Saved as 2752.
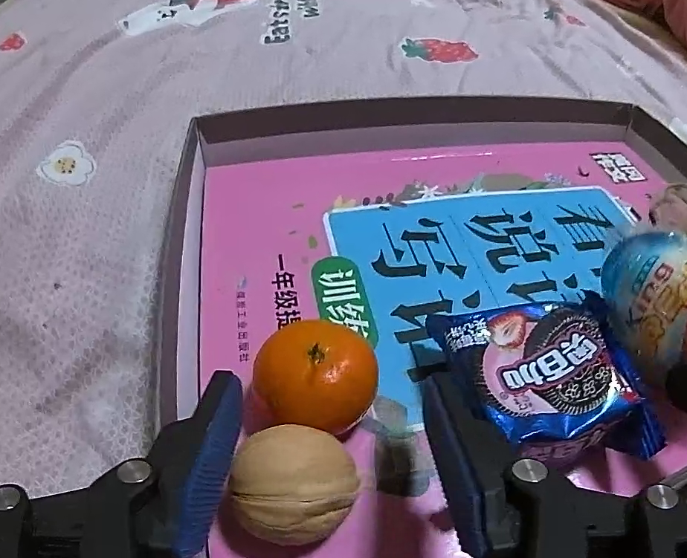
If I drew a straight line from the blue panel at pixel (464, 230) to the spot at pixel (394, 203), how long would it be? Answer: about 4 centimeters
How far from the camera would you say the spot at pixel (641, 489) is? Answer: about 12 centimeters
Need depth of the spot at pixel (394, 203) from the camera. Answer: about 22 centimeters
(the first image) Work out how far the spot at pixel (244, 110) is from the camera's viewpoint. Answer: about 23 centimeters
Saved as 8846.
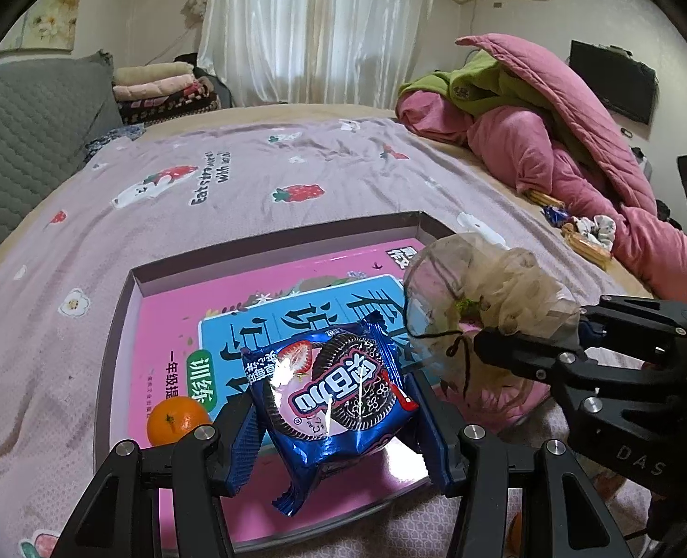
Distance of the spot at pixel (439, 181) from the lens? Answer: about 47 centimeters
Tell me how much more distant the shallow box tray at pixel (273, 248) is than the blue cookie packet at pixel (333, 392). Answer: about 17 centimeters
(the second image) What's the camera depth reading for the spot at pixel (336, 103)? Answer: about 240 centimeters
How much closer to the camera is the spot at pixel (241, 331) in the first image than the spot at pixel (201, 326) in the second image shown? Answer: 3 centimeters
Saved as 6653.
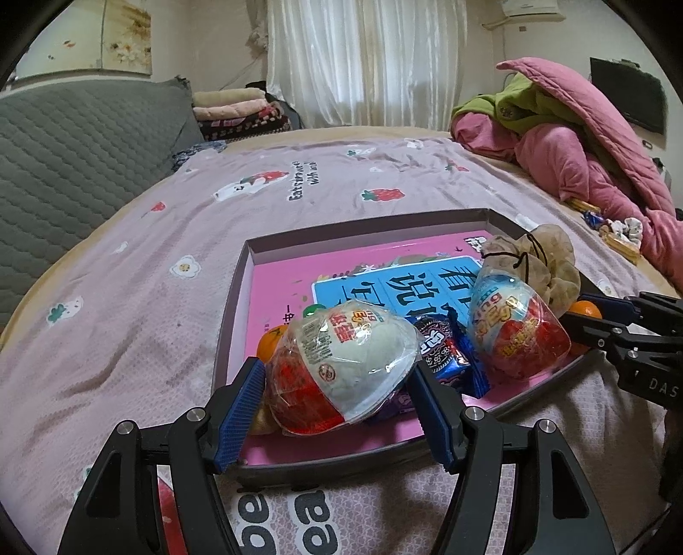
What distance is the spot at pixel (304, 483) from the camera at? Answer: about 11 centimeters
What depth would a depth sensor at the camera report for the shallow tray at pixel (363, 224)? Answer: about 28 centimeters
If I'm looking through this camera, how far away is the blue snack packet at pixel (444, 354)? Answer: about 13 centimeters
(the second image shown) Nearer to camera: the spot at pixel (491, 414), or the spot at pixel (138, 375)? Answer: the spot at pixel (491, 414)
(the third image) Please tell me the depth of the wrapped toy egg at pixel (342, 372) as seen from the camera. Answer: about 9 centimeters
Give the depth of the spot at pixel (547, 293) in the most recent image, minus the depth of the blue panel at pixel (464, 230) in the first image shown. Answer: -6 centimeters
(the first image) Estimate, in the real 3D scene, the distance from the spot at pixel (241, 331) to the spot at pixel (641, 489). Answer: about 16 centimeters
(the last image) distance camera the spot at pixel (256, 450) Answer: about 12 centimeters
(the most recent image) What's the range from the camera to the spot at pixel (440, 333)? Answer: about 14 centimeters
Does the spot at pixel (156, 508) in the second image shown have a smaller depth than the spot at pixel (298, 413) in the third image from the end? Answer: yes
